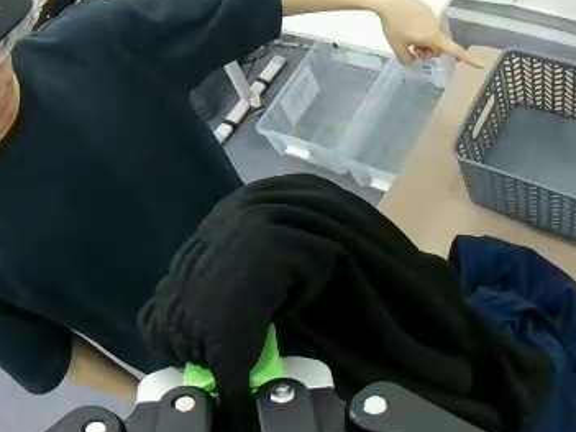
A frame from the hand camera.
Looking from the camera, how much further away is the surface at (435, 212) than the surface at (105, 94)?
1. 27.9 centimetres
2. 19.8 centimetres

2. 19.8 centimetres

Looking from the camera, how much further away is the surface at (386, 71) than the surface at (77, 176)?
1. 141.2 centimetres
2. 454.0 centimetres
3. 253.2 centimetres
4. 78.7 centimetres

1. 141.2 centimetres

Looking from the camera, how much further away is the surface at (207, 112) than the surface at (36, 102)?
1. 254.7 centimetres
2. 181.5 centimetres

2. 181.5 centimetres

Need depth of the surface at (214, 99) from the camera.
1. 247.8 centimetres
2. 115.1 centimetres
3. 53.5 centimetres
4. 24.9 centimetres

1. 247.8 centimetres

